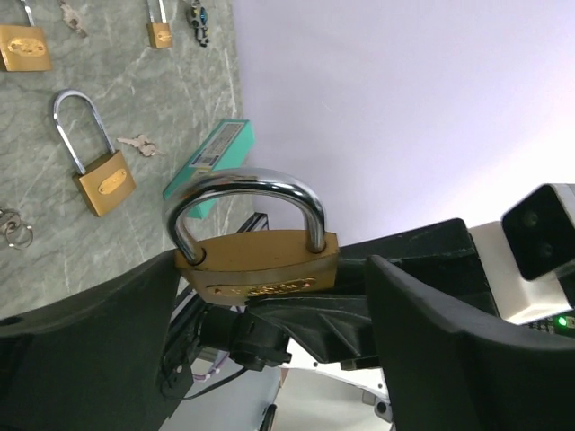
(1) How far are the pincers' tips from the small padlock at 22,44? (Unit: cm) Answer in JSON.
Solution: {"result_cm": 26.4}
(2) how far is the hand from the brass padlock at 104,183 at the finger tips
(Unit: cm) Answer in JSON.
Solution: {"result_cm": 25.9}
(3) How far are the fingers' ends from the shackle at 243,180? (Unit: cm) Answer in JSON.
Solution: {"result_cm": 5.8}
